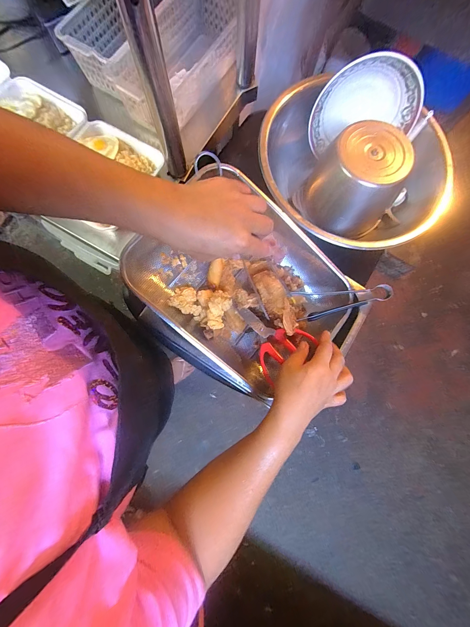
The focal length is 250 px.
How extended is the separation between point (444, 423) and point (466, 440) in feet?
0.412

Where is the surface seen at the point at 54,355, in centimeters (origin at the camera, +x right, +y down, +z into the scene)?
(-14.9, 3.5, 20.6)

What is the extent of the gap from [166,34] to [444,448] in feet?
5.657

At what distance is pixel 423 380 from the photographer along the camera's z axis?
119.4cm

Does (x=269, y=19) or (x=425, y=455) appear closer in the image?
(x=269, y=19)

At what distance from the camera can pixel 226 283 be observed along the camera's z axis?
16.83 inches

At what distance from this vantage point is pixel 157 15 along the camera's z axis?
0.444 metres

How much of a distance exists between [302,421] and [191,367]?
34.14 inches

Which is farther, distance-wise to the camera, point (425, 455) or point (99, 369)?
point (425, 455)

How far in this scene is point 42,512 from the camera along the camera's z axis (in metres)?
0.153

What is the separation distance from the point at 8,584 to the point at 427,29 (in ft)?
4.311

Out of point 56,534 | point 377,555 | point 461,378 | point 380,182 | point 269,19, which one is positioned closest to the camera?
point 56,534

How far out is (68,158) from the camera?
20.8 centimetres

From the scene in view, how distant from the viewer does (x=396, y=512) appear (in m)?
1.097

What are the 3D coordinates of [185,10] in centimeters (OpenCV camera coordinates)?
(-9.6, -58.2, 47.9)

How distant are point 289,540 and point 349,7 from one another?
1886mm

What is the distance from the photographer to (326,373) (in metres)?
0.331

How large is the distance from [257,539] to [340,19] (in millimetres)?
1907

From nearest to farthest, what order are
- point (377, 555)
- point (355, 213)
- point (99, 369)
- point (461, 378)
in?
point (99, 369) < point (355, 213) < point (377, 555) < point (461, 378)

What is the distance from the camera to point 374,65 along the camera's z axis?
1.462 feet

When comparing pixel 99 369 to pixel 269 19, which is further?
pixel 269 19

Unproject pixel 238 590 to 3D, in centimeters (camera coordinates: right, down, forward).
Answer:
(1.5, 118.9, 106.6)

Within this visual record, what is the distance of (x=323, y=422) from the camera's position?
45.30 inches
